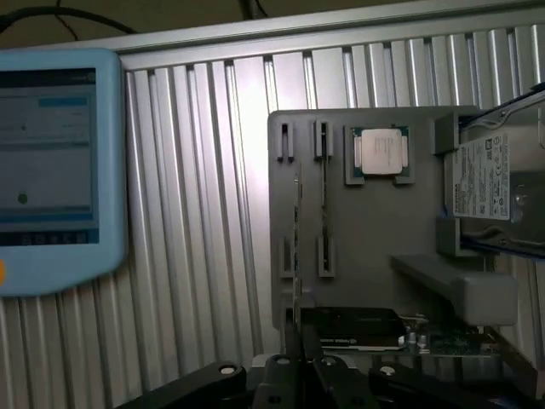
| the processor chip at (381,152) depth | 12.2 inches |
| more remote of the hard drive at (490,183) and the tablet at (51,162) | the tablet |
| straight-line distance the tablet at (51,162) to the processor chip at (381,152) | 12.1 inches |
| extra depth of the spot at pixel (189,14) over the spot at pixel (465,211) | 35.2 inches |
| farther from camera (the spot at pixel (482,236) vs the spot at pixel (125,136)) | the spot at pixel (125,136) |
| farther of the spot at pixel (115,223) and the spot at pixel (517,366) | the spot at pixel (115,223) |
